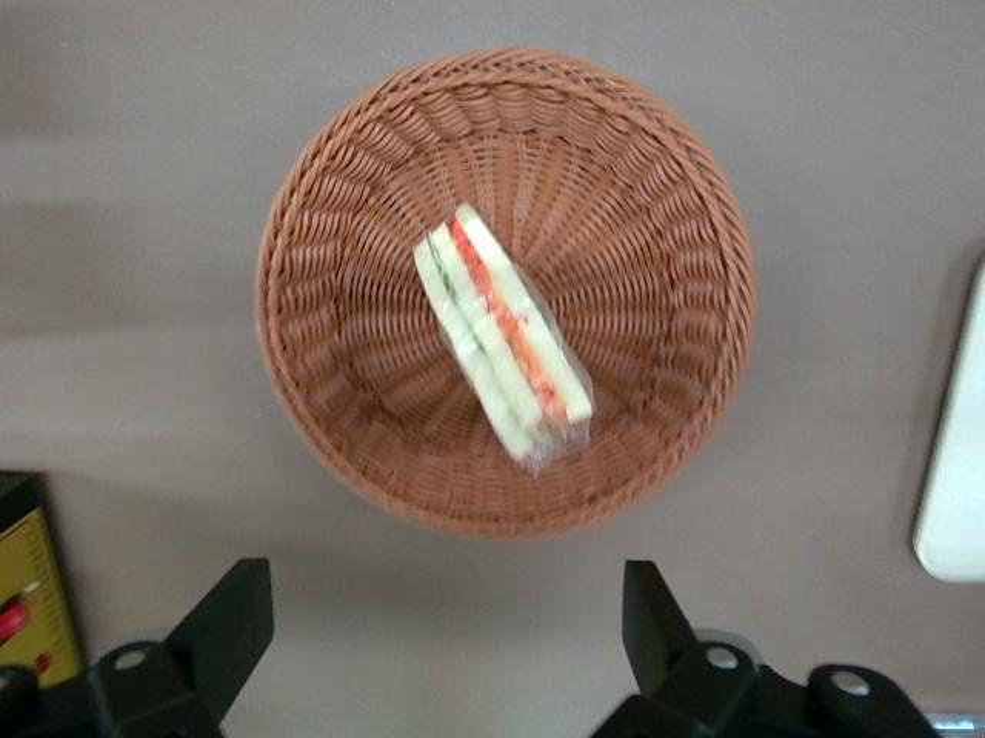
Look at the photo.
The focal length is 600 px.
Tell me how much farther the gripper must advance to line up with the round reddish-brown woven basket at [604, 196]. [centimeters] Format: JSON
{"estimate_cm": 22.7}
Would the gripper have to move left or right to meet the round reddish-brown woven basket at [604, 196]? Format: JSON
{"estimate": "right"}
